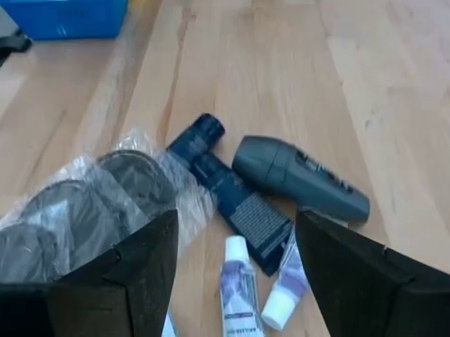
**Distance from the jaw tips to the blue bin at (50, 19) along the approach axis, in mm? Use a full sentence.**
Moving straight along its axis, the tool tip reaches the level of the blue bin at (50, 19) after 332 millimetres.

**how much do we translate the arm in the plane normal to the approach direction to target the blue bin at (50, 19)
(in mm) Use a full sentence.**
Aligning the claw with the blue bin at (50, 19) in the gripper's own frame takes 212 millimetres to the left and 102 millimetres up.

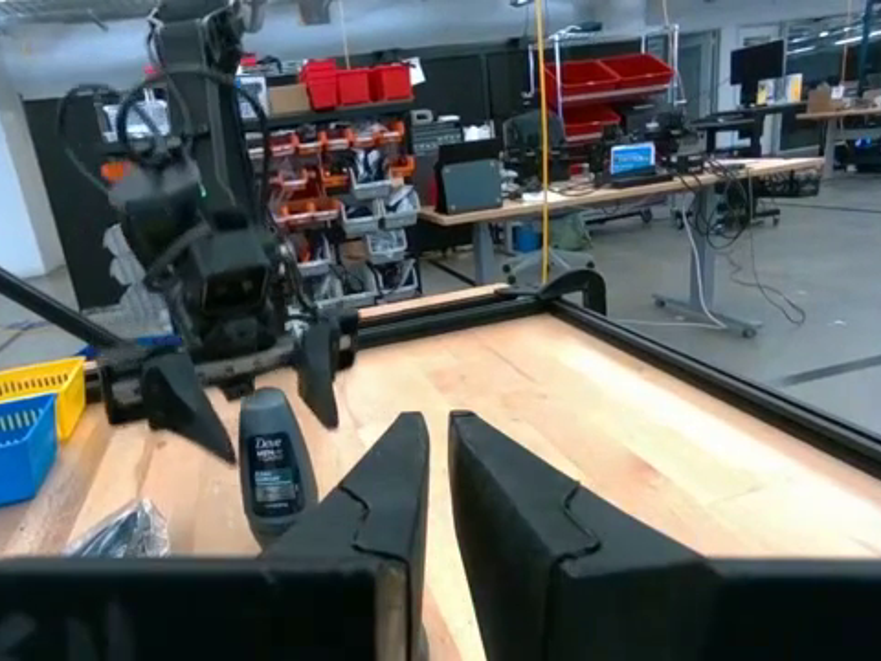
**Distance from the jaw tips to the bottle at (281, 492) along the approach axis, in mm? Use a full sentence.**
Moving straight along its axis, the tool tip reaches the level of the bottle at (281, 492) after 192 millimetres.

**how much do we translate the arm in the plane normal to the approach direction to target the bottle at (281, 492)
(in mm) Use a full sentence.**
Aligning the claw with the bottle at (281, 492) in the gripper's own frame takes 65 millimetres to the left and 149 millimetres down.

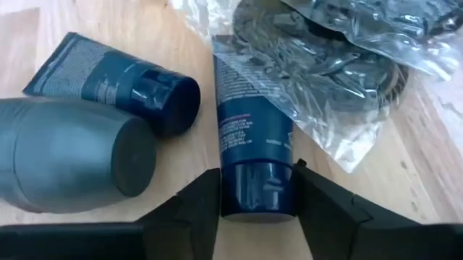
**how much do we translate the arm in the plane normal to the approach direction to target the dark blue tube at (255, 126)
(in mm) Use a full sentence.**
Aligning the claw with the dark blue tube at (255, 126) in the gripper's own frame takes 1 millimetre to the left and 25 millimetres up.

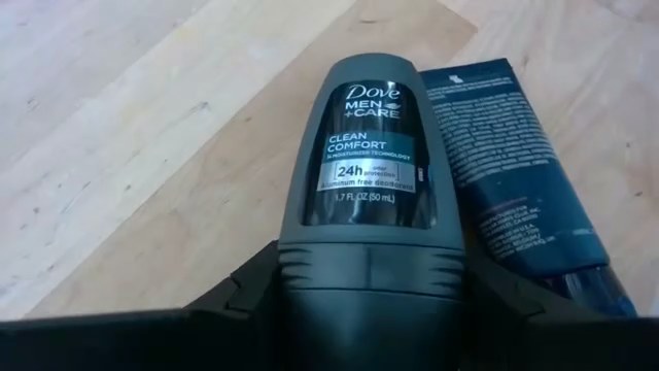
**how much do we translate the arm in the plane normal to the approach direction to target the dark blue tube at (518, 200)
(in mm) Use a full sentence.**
Aligning the claw with the dark blue tube at (518, 200) in the gripper's own frame takes 41 millimetres to the right and 21 millimetres up.

